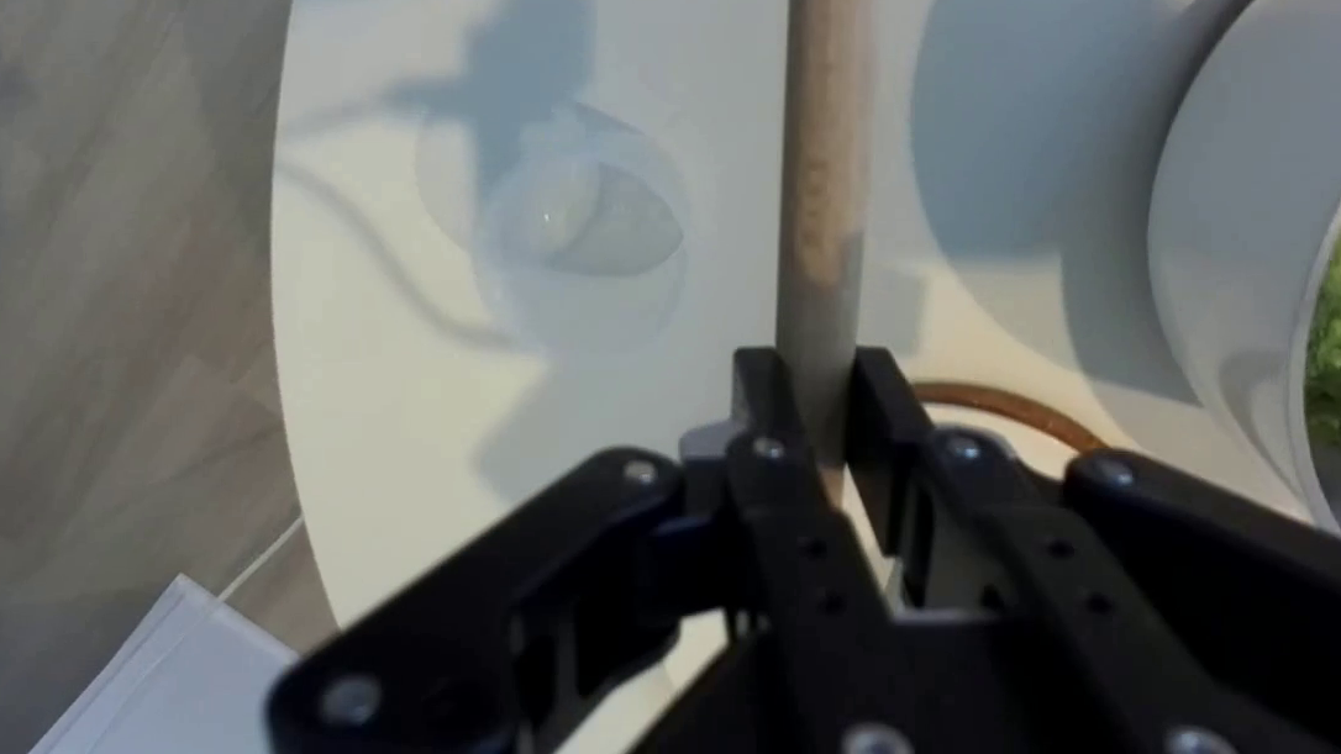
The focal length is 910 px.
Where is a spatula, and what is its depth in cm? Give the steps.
Position in the image: (826, 88)
Opposite edges: (783, 179), (866, 185)
Size in the image = √((866 − 783)² + (185 − 179)²) = 83 px
Actual size ≈ 1.3 cm
Distance = focal length × actual size ÷ size in the image = 910 × 1.3 ÷ 83 = 14.3 cm
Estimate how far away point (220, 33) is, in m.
1.102
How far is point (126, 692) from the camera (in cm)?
122.9
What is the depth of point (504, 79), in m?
0.320
